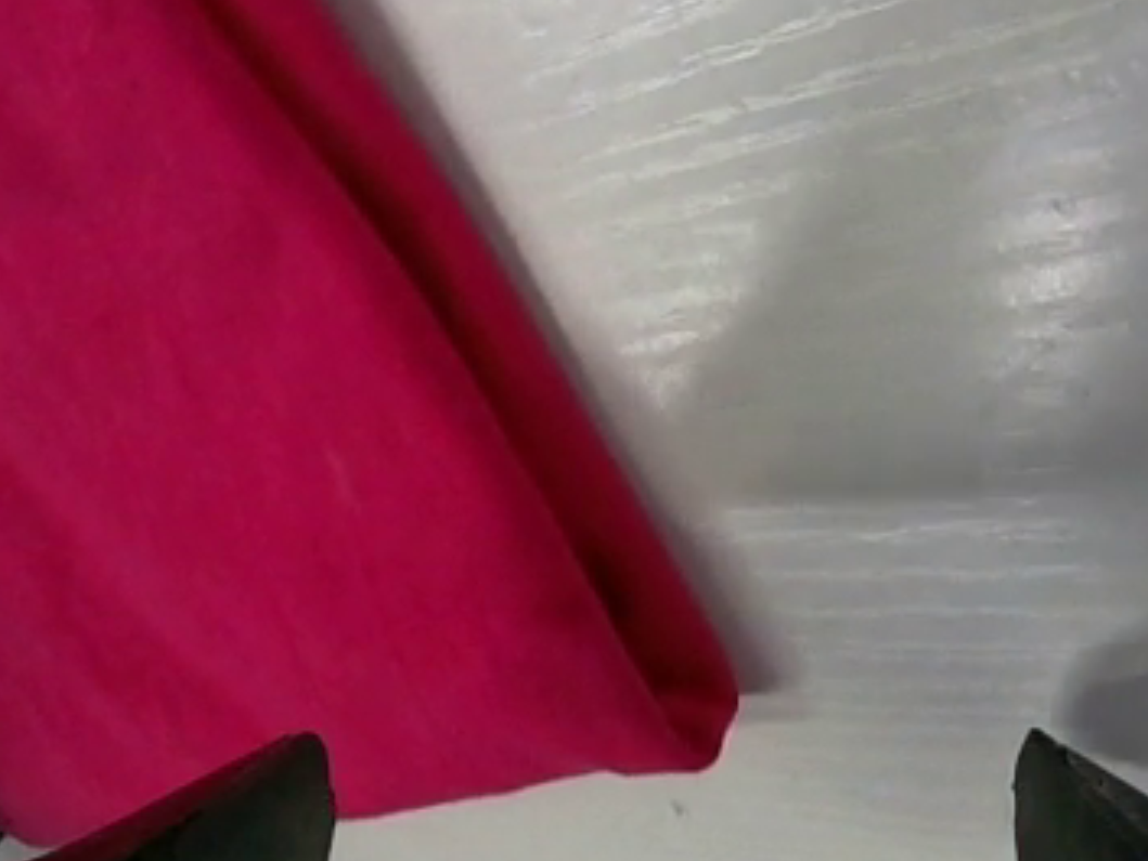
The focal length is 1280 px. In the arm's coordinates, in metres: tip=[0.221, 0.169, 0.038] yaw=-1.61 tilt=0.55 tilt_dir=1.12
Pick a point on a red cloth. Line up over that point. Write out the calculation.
Red cloth: pixel (105, 391)
Going straight down, the gripper lands at: (773, 641)
Error right in the picture ≈ -0.101 m
Error up in the picture ≈ 0.018 m
Picture right, in the arm's axes = (cos(yaw), sin(yaw)) = (cos(-1.61), sin(-1.61)) = (-0.039, -0.999)
Picture up, in the arm's axes = (-sin(yaw), cos(yaw)) = (0.999, -0.039)
Move = error right × picture right + error up × picture up = -0.101 × (-0.039, -0.999) + 0.018 × (0.999, -0.039) = (0.022, 0.100) m
Target = tip + move = (0.221, 0.169) + (0.022, 0.100) = (0.243, 0.269) m
Distance to move = √(0.022² + 0.100²) = 0.102 m
Lined up before the move (within 0.02 m)? 0.102 ≥ 0.02, so no
